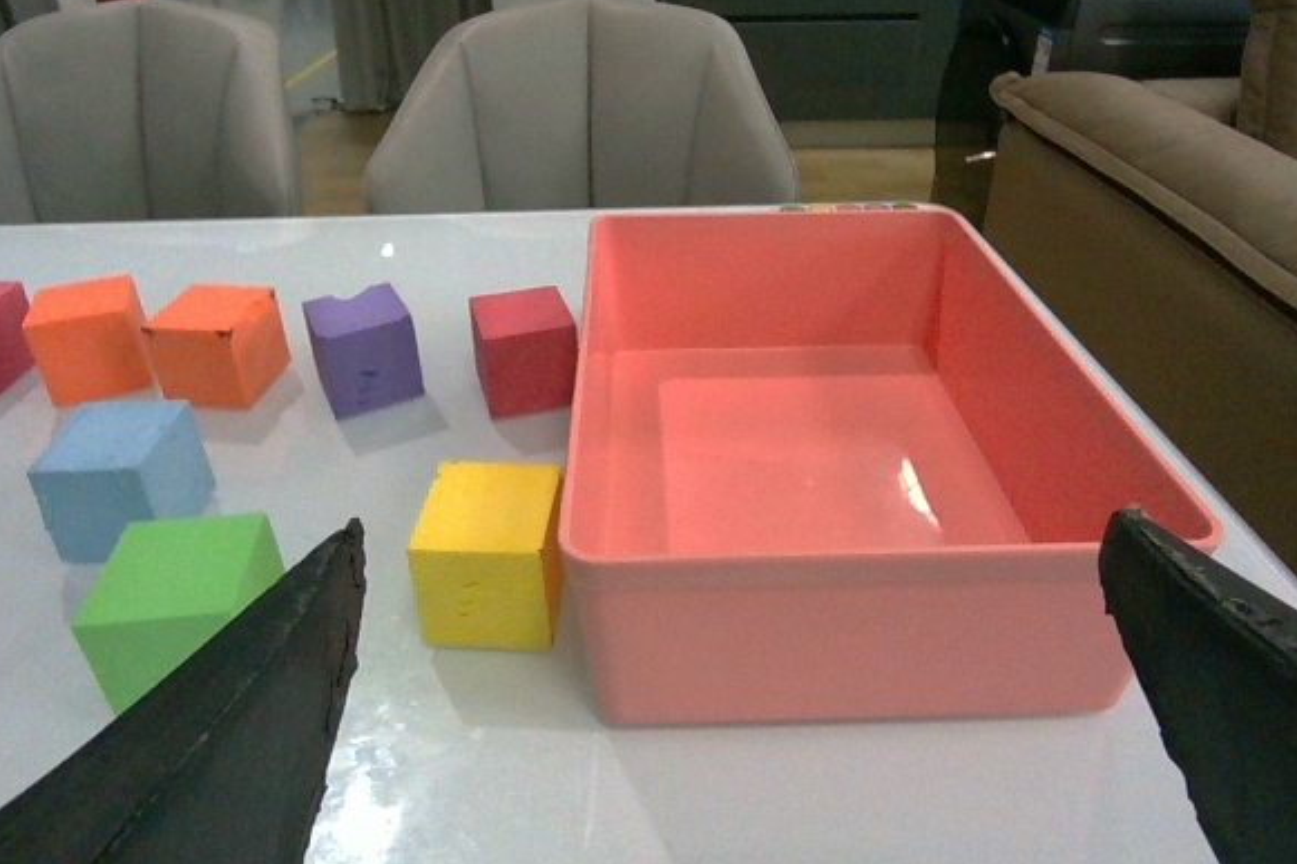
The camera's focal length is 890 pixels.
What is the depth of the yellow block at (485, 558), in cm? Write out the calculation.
True size: about 8.5 cm
Edges: (485, 463), (485, 648)
Size in the image = 648 - 463 = 185 px
Depth = focal length * true size / size in the image = 890 * 8.5 / 185 = 40.9 cm
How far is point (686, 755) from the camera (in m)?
0.367
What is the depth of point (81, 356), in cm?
58.3
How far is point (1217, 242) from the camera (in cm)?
110.3
